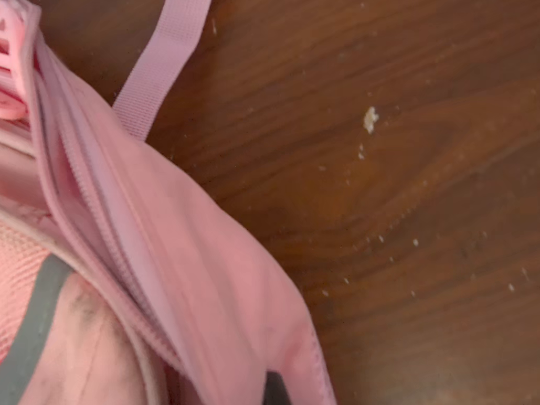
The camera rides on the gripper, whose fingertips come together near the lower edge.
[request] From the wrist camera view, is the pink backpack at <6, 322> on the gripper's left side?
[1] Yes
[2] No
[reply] 1
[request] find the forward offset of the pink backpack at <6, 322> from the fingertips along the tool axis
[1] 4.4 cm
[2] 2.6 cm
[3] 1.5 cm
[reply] 3
